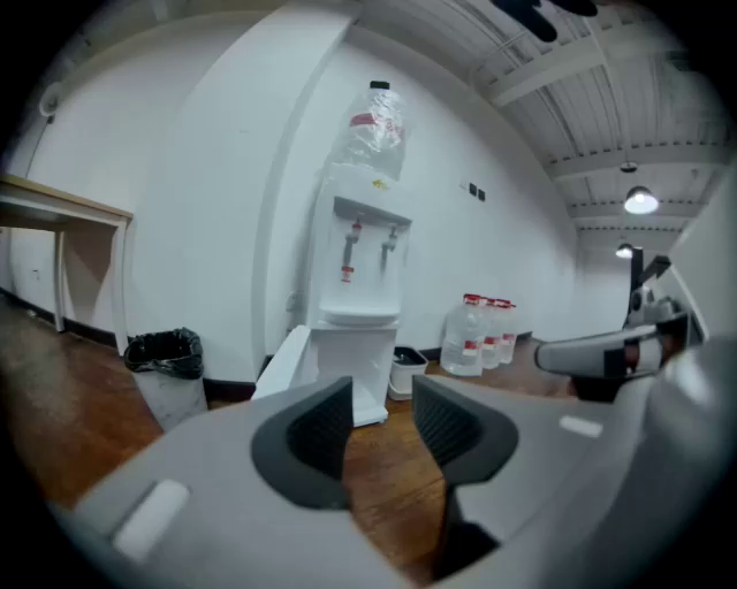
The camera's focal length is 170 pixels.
Point to the dispenser. Not visible? Then just say "None". -> (x=362, y=299)
Would you say the surface at (x=283, y=321) sits under 430 millimetres away from the camera? -> Nope.
What's the straight distance from the surface at (x=450, y=207) over to the surface at (x=370, y=435)? Use millimetres. No need to be exact. Say it as you would aloud. -> One thousand three hundred sixteen millimetres.
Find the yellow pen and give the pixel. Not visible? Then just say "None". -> None
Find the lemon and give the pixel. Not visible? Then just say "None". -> None
